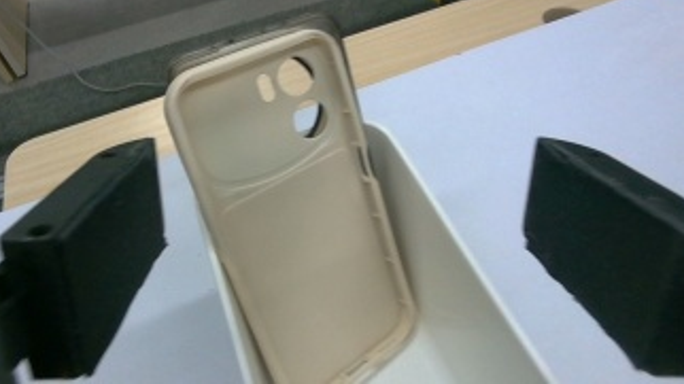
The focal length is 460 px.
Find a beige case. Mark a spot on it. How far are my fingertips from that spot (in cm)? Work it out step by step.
Where the fingertips would meet: at (346, 160), depth ≈ 11.4 cm
Beige case: at (262, 105), depth ≈ 20.3 cm
Ahead = object depth - fingertip depth = 20.3 - 11.4 = 8.9 cm
Right of the fingertips ≈ -2.9 cm
Down from the fingertips ≈ -1.8 cm
Total distance = √(ahead² + right² + down²) = √(8.9² + (-2.9)² + (-1.8)²) = 9.5 cm
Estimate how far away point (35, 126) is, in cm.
142.0
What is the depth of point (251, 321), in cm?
19.3
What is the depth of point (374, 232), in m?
0.234
